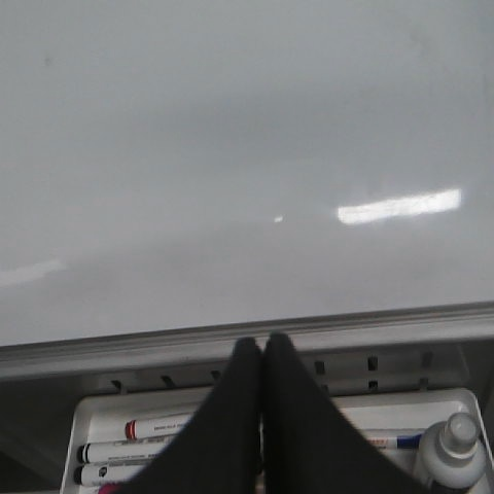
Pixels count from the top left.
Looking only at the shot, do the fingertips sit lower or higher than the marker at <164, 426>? Higher.
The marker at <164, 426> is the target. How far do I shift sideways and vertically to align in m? 0.078 m left / 0.207 m down.
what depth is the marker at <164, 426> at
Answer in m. 0.396 m.
